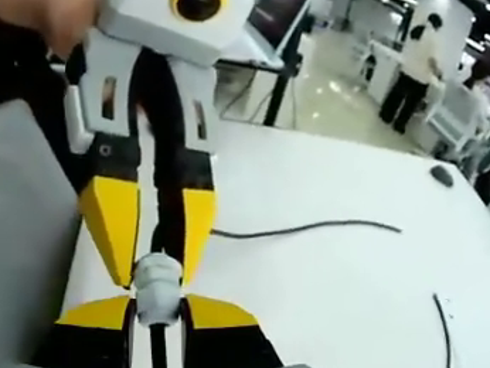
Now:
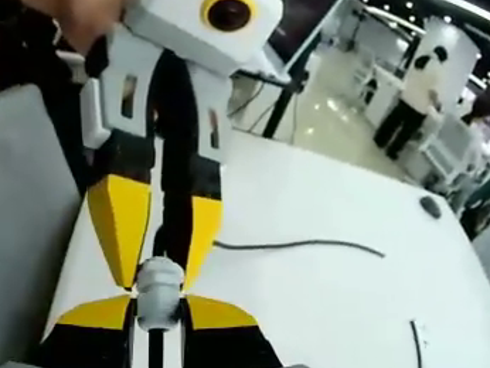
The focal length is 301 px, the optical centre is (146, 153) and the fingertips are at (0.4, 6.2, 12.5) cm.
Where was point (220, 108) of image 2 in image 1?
[205, 99]
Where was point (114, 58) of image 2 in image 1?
[91, 62]
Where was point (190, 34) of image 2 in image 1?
[164, 29]
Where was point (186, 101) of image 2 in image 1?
[170, 96]
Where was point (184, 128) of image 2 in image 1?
[169, 122]
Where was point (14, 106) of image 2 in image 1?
[5, 122]
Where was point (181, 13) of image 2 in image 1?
[152, 9]
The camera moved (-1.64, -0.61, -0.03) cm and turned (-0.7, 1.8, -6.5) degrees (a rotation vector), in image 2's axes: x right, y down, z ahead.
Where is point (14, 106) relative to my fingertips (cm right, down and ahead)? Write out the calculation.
In image 1: (5, 122)
Lens distortion: too large to triangulate
Depth: about 28.7 cm
Right of the camera: about -13.6 cm
Down from the camera: about -4.8 cm
From the fingertips = (right, down, depth) - fingertips = (-13.6, -4.8, 28.7) - (0.4, 6.2, 12.5) = (-14.0, -11.0, 16.2) cm
Between the fingers? no
